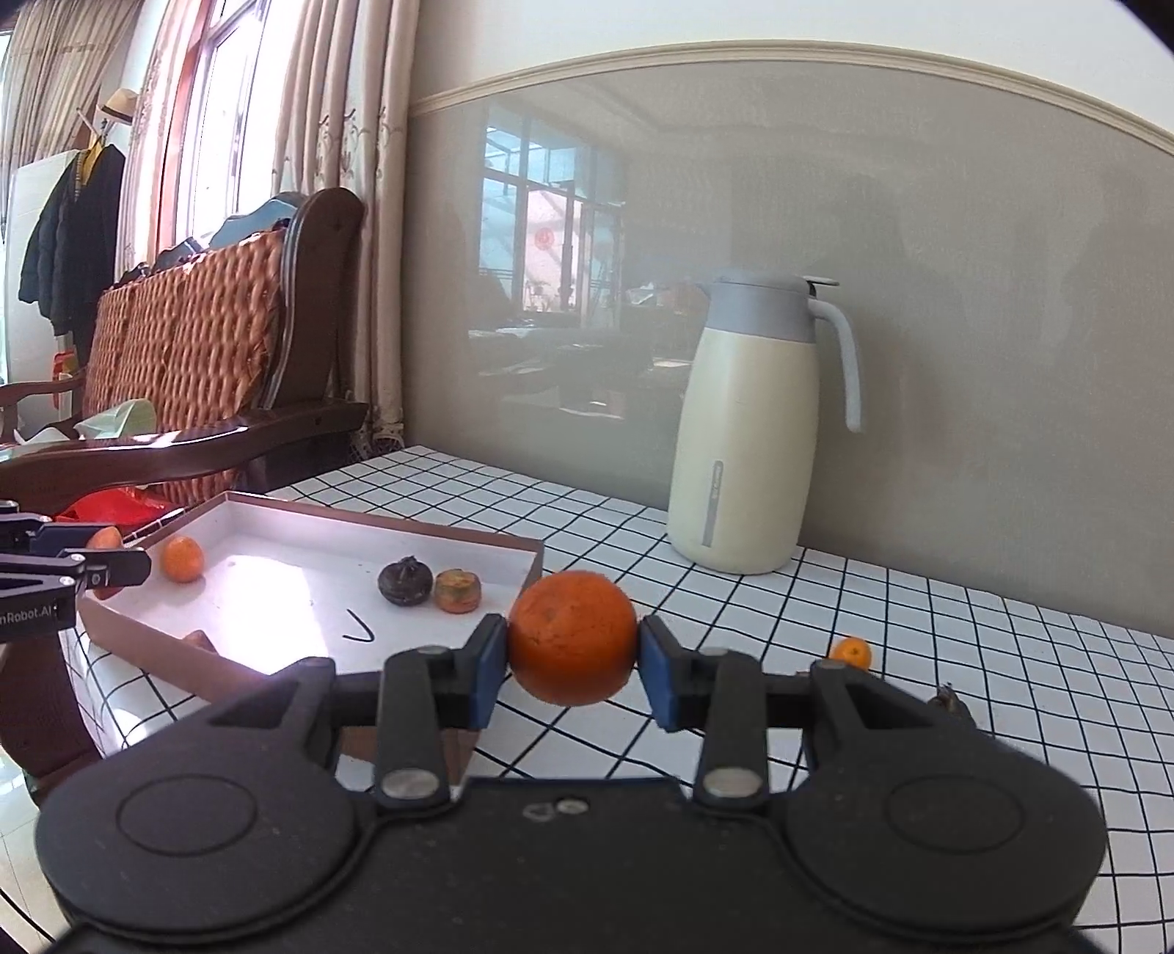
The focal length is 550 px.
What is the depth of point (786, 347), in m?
0.43
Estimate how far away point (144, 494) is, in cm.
74.7
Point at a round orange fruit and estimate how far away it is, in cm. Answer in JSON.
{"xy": [573, 637], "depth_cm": 12.5}
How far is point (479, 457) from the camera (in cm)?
80.2
